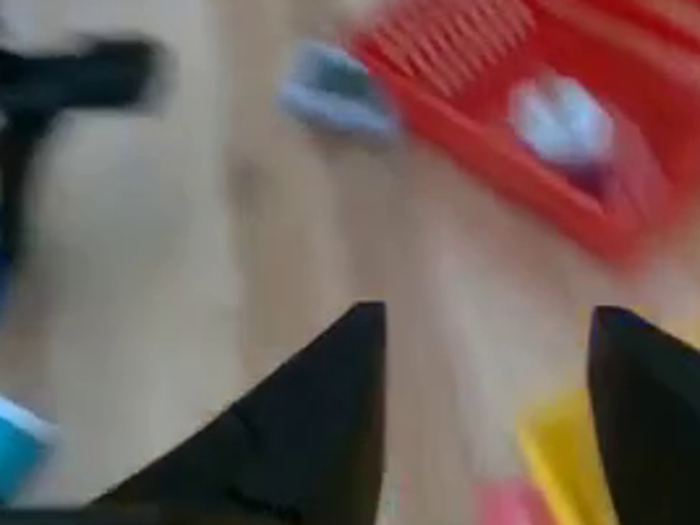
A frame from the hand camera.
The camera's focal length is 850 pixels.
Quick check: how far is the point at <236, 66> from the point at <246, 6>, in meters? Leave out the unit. 0.048
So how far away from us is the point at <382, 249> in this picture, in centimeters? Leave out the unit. 36.0
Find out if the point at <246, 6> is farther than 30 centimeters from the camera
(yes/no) Yes
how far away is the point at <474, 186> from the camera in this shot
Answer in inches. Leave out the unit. 14.3
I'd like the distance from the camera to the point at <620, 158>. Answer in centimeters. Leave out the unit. 34.9
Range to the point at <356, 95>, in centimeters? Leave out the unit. 39.6
